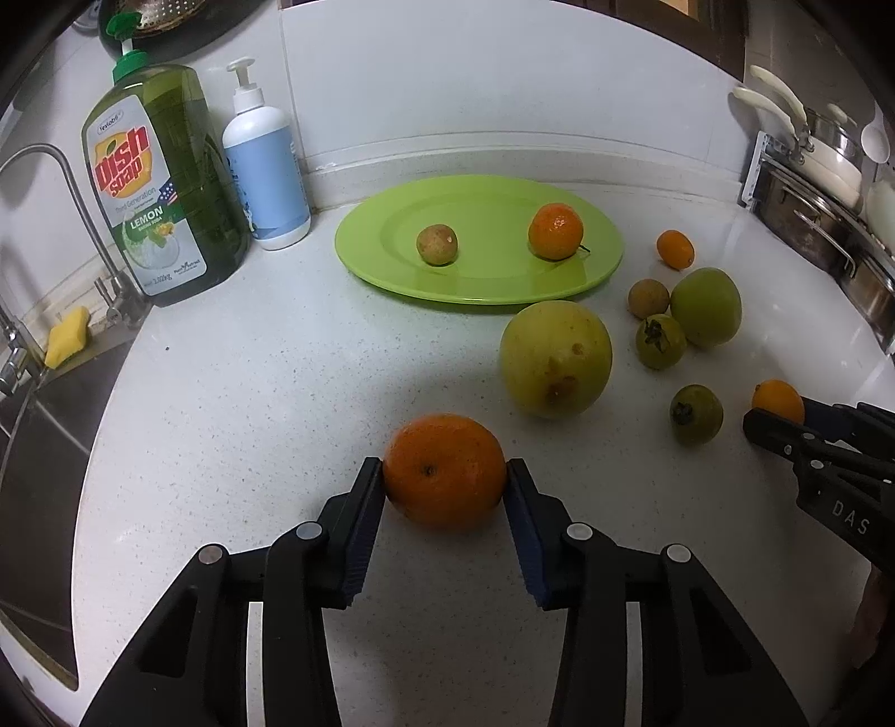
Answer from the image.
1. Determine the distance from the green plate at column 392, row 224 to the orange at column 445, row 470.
228 millimeters.
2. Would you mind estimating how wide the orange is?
39 millimeters.
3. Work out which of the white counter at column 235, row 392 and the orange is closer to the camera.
The orange.
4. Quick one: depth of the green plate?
262 millimeters.
